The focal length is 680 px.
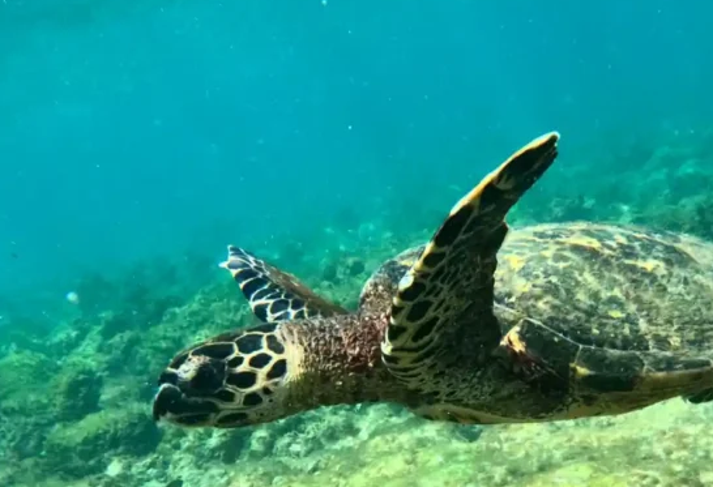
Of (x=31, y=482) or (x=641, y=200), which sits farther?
(x=641, y=200)

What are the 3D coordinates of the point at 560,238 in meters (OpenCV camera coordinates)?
(1.18, -0.03, 3.82)

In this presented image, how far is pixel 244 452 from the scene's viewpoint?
27.1ft

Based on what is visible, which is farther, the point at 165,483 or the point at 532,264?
the point at 165,483

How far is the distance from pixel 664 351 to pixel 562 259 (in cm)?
73

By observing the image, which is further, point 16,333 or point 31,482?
point 16,333

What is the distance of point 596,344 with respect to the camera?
315 centimetres

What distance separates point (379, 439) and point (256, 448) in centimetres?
225

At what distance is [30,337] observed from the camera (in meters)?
19.4

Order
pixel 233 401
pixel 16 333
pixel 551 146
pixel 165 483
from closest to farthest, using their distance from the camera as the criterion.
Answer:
pixel 551 146 → pixel 233 401 → pixel 165 483 → pixel 16 333

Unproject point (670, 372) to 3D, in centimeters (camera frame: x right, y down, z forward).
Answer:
(151, 62, 303)

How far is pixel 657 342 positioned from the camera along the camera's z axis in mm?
3183

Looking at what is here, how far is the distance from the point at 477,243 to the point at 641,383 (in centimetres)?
132

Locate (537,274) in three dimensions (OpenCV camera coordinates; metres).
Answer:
(0.94, 0.16, 3.42)

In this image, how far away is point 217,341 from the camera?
303cm

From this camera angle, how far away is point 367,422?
7.92m

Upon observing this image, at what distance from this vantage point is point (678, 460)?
3.77m

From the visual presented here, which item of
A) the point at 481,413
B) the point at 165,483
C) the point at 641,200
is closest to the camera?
the point at 481,413

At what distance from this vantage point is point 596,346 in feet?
10.3

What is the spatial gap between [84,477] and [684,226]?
10.2 m

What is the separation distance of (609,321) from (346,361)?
1.32 metres

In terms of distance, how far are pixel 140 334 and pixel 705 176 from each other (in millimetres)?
14295

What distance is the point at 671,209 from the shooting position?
517 inches
